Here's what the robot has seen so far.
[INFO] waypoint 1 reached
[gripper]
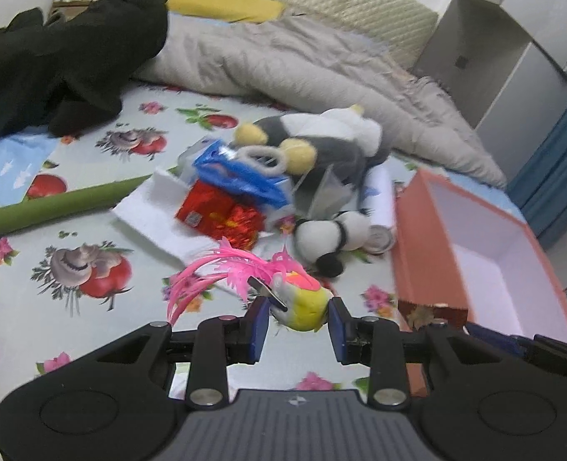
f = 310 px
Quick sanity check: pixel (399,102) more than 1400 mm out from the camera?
No
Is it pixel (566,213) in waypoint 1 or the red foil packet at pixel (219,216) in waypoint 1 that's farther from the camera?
pixel (566,213) in waypoint 1
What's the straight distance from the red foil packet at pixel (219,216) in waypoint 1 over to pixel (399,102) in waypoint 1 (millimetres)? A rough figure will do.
803
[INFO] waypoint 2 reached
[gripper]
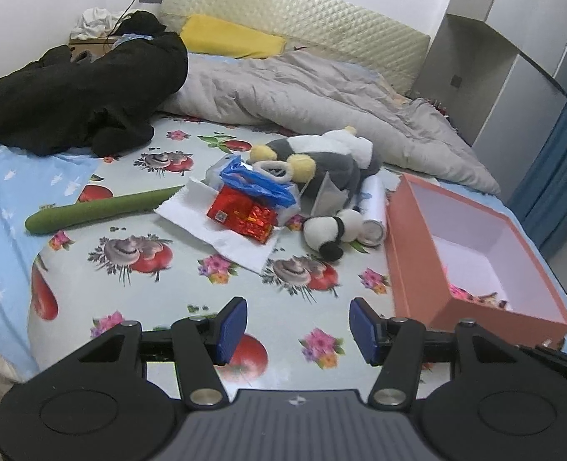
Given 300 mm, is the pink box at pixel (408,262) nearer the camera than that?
No
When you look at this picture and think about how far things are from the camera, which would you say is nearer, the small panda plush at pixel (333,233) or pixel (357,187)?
small panda plush at pixel (333,233)
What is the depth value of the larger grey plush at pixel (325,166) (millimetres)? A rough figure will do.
542
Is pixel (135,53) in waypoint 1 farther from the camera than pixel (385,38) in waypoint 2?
No
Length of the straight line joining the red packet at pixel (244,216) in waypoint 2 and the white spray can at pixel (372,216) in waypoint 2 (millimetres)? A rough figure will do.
233
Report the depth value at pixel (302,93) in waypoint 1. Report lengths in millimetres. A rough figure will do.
672
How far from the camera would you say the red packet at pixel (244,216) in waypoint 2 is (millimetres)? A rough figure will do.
482
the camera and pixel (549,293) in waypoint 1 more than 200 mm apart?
Yes
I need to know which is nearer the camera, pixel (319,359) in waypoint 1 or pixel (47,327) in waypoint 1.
pixel (47,327) in waypoint 1
